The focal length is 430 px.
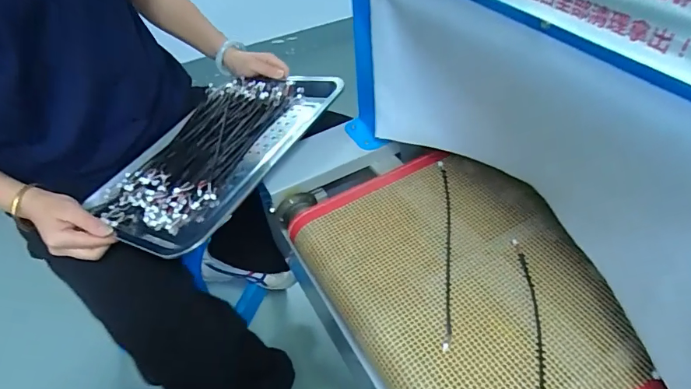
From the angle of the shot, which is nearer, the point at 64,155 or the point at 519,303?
the point at 519,303

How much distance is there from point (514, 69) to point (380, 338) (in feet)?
1.003

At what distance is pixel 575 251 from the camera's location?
0.507m

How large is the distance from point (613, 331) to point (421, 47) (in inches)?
14.59

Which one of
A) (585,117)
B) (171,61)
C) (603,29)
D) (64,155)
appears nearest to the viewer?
(603,29)

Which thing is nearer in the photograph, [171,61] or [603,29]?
[603,29]

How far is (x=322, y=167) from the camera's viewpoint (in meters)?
0.622

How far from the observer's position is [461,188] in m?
0.593

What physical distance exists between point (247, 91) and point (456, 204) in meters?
0.438

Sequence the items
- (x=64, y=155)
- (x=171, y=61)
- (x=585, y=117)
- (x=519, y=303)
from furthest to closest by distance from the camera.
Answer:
(x=171, y=61) → (x=64, y=155) → (x=519, y=303) → (x=585, y=117)

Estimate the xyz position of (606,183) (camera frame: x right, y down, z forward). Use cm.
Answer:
(24.0, -1.0, 39.8)

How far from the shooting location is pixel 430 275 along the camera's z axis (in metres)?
0.504

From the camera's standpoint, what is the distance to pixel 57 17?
2.077 ft

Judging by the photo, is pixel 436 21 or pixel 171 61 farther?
pixel 171 61

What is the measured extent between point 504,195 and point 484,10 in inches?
10.71

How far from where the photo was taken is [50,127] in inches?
25.76

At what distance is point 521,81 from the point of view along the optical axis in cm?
41.2

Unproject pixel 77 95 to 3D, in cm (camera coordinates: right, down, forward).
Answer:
(-41.9, -15.5, 67.8)

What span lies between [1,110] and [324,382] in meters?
0.822

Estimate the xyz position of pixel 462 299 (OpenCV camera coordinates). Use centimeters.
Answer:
(12.9, 11.6, 47.7)

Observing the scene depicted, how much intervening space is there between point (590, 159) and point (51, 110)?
0.721 metres

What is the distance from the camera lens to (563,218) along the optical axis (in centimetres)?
47.8

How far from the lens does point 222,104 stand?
786 mm
